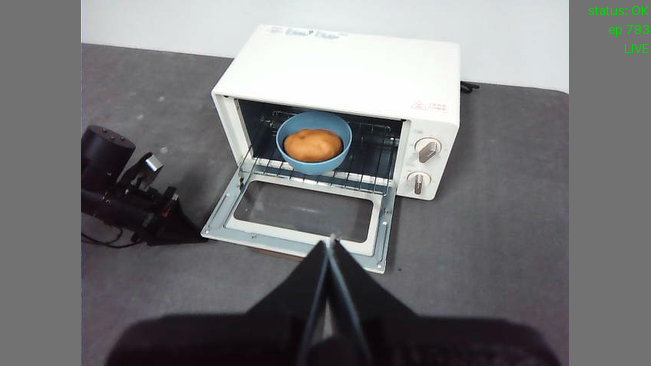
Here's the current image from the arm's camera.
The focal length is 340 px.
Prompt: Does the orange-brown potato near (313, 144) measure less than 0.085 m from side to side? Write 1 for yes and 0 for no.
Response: 1

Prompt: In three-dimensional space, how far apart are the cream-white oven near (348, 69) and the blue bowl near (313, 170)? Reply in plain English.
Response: Somewhere around 0.166 m.

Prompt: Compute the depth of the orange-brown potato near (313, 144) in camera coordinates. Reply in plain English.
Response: Approximately 0.526 m.

